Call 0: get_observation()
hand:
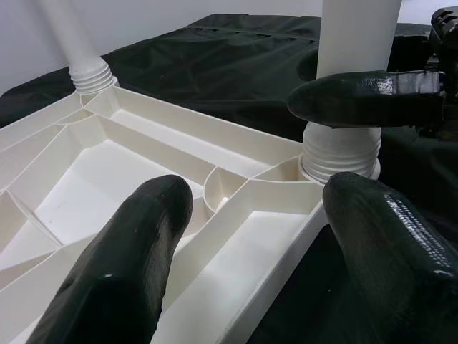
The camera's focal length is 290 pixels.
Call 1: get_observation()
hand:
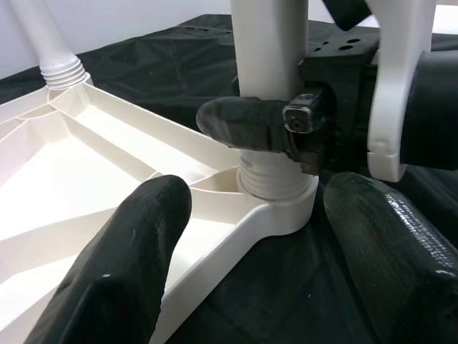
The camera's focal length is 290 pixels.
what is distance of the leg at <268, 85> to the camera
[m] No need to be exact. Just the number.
0.14
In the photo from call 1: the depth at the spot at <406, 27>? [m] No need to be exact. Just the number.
0.09
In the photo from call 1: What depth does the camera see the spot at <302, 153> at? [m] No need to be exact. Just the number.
0.12
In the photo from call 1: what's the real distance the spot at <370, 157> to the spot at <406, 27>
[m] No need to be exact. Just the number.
0.04
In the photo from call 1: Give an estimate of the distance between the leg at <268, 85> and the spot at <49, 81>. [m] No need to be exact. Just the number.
0.32
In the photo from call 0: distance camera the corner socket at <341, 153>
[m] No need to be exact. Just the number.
0.17
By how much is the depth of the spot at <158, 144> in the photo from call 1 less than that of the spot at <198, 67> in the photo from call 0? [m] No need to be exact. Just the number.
0.15
